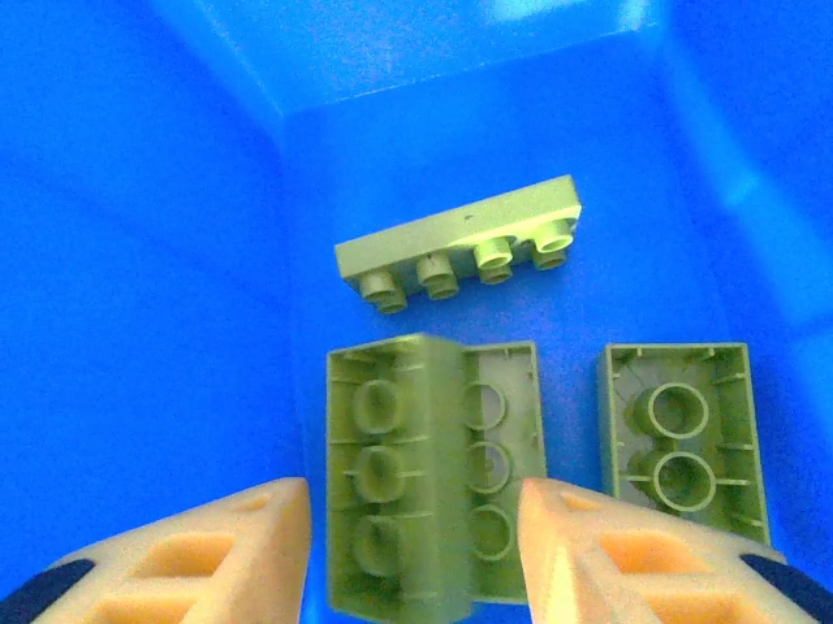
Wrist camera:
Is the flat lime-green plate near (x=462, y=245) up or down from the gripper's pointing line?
up
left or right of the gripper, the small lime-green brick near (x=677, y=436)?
right
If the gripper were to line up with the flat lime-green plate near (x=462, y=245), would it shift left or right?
right
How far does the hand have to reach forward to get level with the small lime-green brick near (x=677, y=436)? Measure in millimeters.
26 mm
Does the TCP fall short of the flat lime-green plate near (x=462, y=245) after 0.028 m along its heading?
yes
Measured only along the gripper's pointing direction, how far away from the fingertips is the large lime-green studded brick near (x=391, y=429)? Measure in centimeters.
2.9 cm
